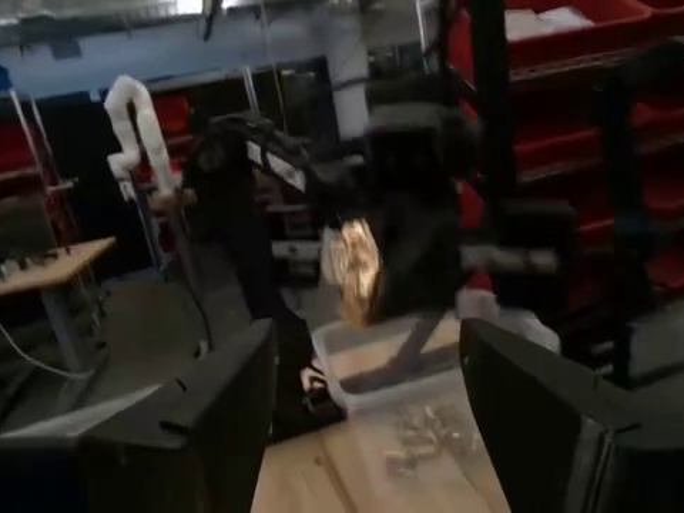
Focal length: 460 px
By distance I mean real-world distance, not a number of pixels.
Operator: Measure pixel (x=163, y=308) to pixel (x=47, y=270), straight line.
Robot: ~124.5 centimeters
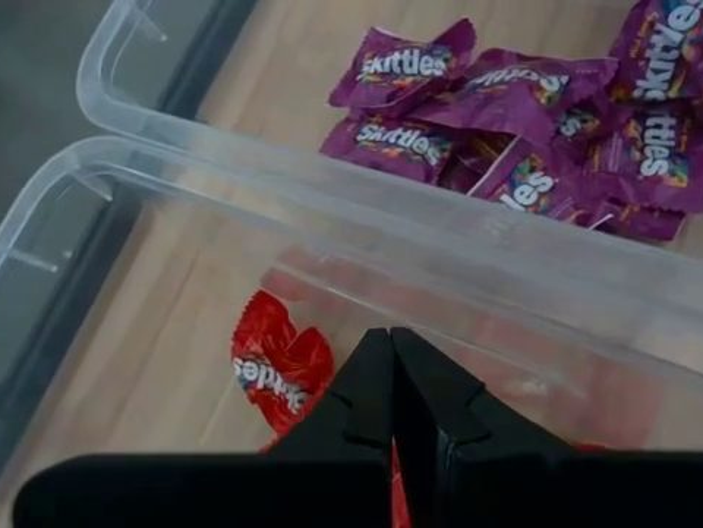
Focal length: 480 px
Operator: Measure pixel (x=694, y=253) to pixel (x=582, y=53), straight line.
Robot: ~13.4 centimeters
